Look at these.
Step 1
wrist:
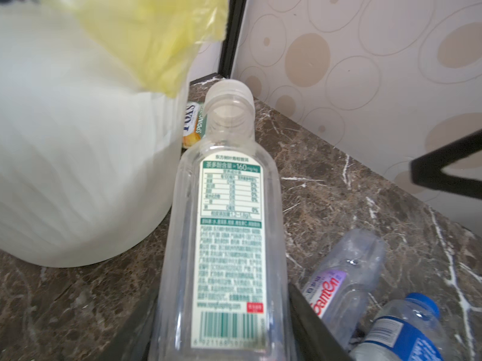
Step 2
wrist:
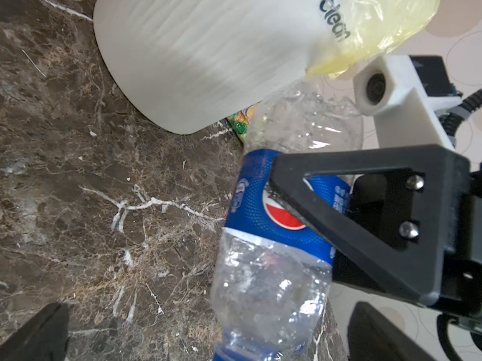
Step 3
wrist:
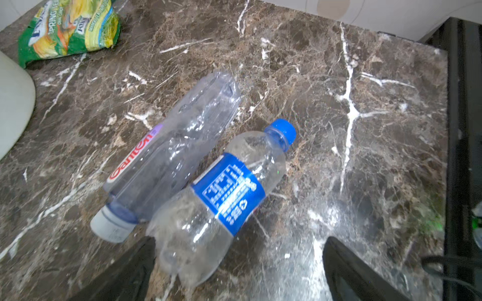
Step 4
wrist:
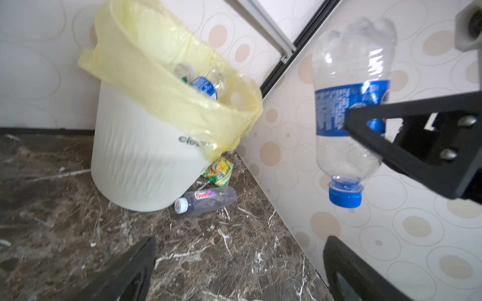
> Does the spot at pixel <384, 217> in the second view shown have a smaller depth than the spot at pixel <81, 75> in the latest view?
Yes
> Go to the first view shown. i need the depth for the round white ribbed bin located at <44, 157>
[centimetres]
9.3
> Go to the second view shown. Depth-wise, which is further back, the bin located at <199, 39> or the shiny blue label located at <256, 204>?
bin
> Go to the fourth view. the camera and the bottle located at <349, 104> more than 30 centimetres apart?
No
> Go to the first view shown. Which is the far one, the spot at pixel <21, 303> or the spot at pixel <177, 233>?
spot at pixel <21, 303>
